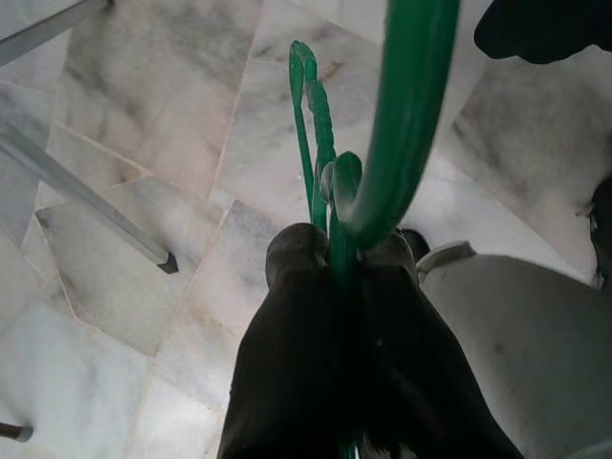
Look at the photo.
- Give the depth of the spot at pixel (x=121, y=318) relative to the camera.
- About 683 millimeters from the camera.
- Which is closer to the camera if you compare the spot at pixel (x=26, y=36) and the spot at pixel (x=88, y=98)?
- The spot at pixel (x=26, y=36), by the look of it.
- What depth would a depth sensor at the camera report for the spot at pixel (x=108, y=219)?
- 539 millimeters.
- which is nearer, the spot at pixel (x=254, y=235) or the spot at pixel (x=441, y=255)
- The spot at pixel (x=441, y=255) is closer to the camera.
- Report the depth value at the spot at pixel (x=96, y=37).
- It's 616 millimeters away.
- Let me check the distance from the spot at pixel (x=254, y=235) to the spot at pixel (x=26, y=36).
- About 375 millimeters, straight-line.
- need distance the spot at pixel (x=88, y=98) to the spot at pixel (x=108, y=219)
- Roughly 239 millimeters.
